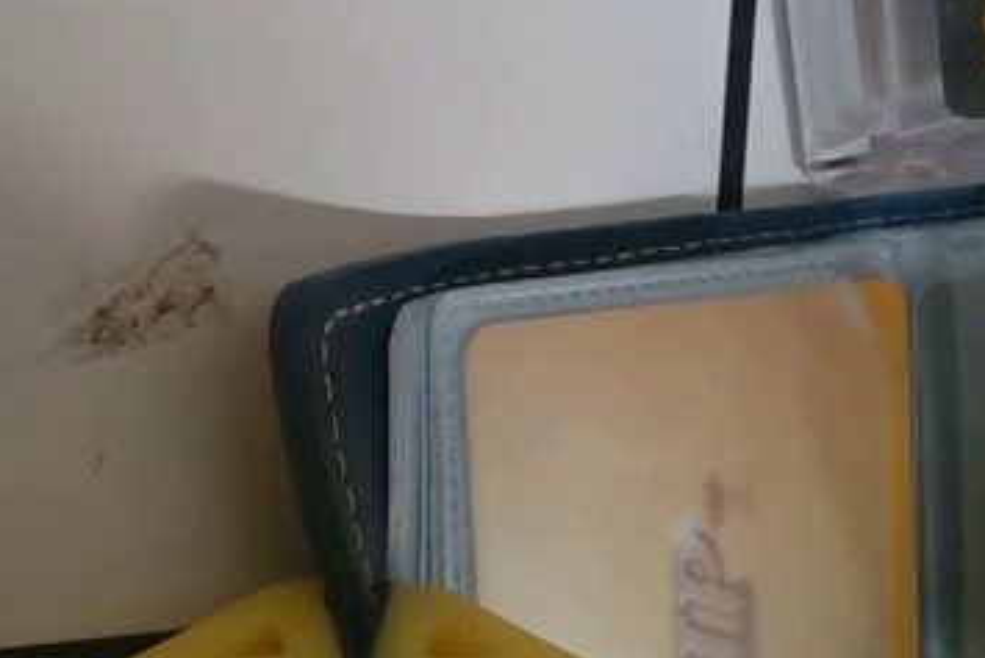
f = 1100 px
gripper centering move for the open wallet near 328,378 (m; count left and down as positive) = (0.003, -0.021)
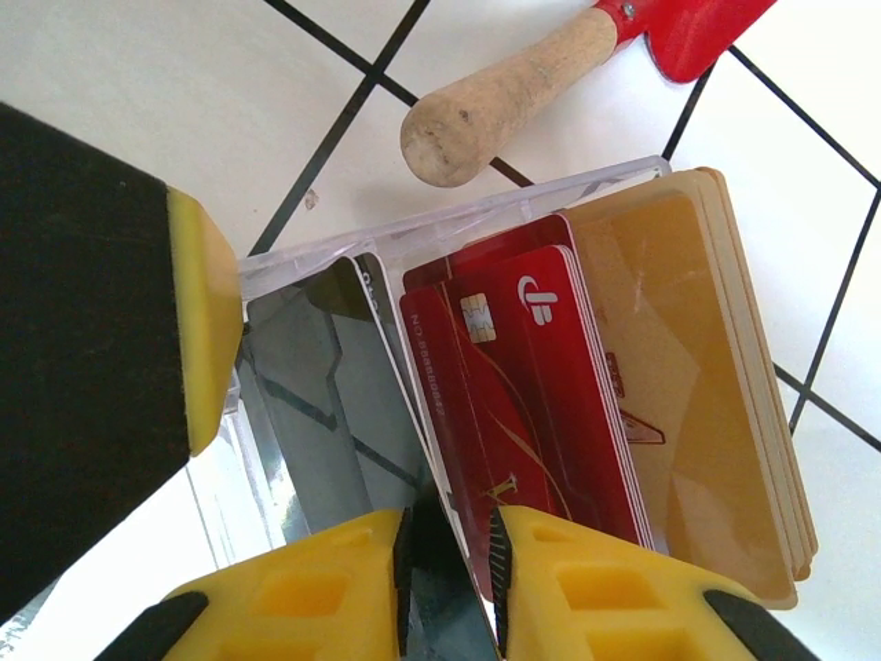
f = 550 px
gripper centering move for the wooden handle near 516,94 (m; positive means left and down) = (-0.017, -0.066)
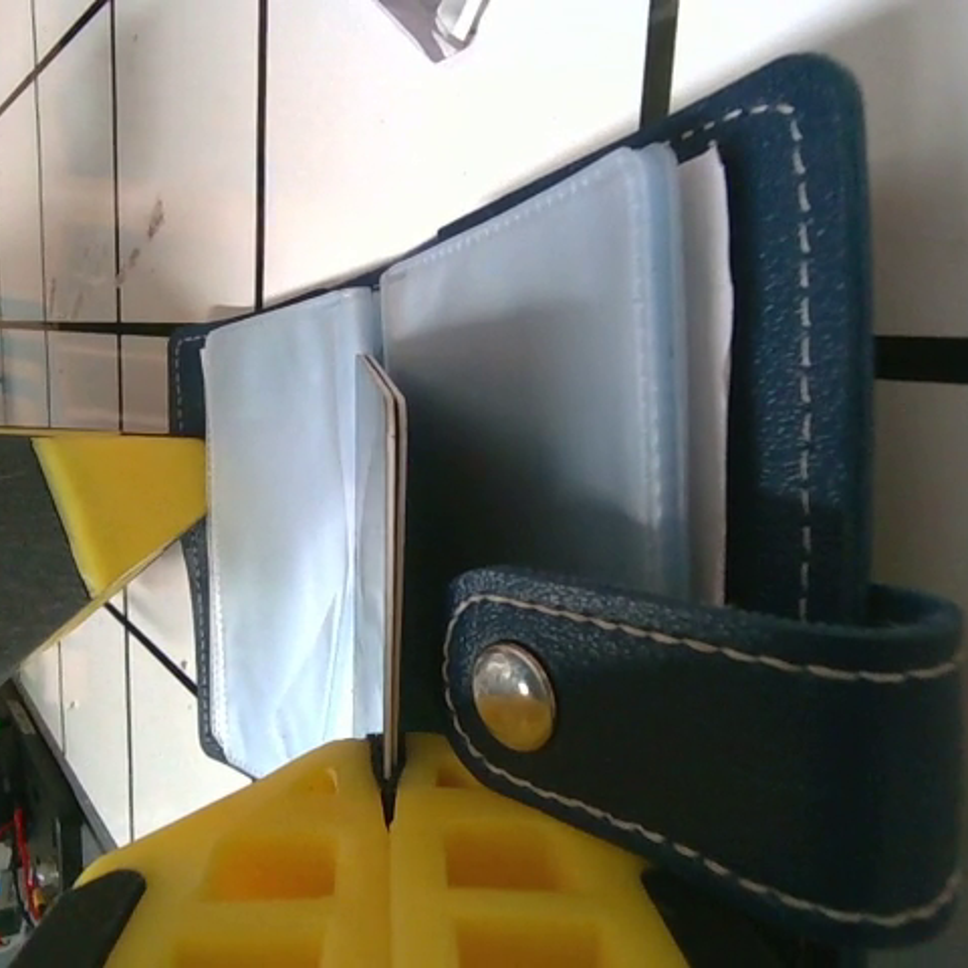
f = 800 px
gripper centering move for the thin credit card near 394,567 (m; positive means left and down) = (0.000, -0.030)
